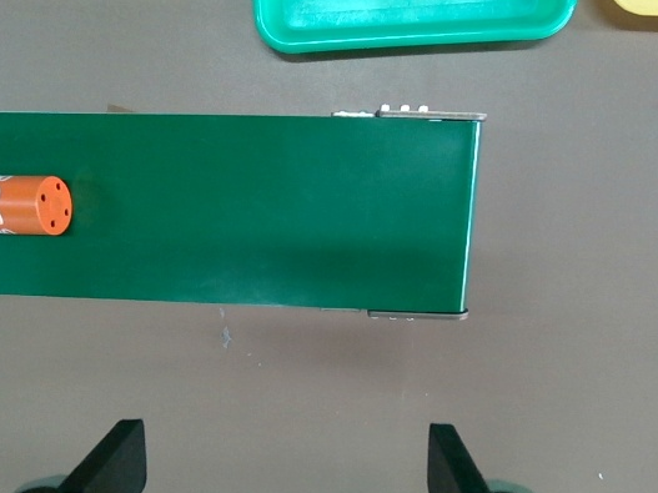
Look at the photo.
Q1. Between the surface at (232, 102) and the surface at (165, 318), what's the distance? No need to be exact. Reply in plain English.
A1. Somewhere around 218 mm.

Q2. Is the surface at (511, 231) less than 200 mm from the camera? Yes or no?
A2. No

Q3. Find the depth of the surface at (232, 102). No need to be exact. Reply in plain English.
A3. The camera is 430 mm from the surface at (232, 102).

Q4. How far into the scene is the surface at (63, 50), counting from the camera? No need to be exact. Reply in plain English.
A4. It's about 427 mm away.

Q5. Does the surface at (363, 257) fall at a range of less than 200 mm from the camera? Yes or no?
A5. No

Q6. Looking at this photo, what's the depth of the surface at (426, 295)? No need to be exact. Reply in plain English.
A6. Depth: 385 mm.

